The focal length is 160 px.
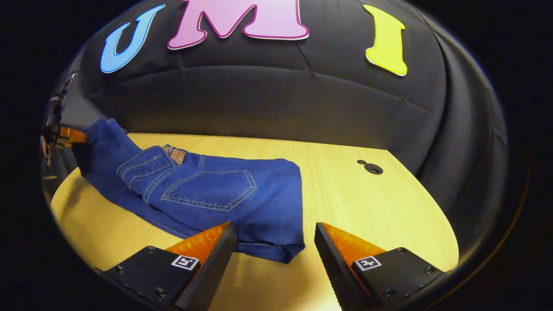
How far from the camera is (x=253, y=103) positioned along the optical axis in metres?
0.376

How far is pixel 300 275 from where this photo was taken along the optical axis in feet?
0.428

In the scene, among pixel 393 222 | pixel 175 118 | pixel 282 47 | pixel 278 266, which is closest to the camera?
pixel 278 266

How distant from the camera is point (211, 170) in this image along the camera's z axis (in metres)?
0.255

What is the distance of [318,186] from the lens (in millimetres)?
285

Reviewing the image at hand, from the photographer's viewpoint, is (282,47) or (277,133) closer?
(282,47)

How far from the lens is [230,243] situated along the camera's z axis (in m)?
0.113

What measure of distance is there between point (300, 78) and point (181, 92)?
1.050ft

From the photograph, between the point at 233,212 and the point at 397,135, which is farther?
the point at 397,135

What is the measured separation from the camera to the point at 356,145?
17.49 inches

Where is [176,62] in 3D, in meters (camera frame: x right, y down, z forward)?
(-0.265, -0.287, 0.287)

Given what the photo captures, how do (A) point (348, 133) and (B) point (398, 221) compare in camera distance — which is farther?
(A) point (348, 133)

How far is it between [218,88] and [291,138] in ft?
0.823

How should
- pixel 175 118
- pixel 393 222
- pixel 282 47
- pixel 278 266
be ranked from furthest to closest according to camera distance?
pixel 175 118
pixel 282 47
pixel 393 222
pixel 278 266

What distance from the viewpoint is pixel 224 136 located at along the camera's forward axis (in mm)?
447

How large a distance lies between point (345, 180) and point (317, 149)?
13.9cm

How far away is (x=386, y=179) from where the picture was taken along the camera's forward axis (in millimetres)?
314

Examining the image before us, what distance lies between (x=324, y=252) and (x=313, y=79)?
1.239 ft

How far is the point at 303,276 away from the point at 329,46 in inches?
19.16

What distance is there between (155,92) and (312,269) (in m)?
0.590

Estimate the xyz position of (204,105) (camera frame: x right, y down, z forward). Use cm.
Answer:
(-19.4, -15.5, 37.8)

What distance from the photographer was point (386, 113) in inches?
14.57

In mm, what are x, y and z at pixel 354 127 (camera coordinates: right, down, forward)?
(223, -91, 405)
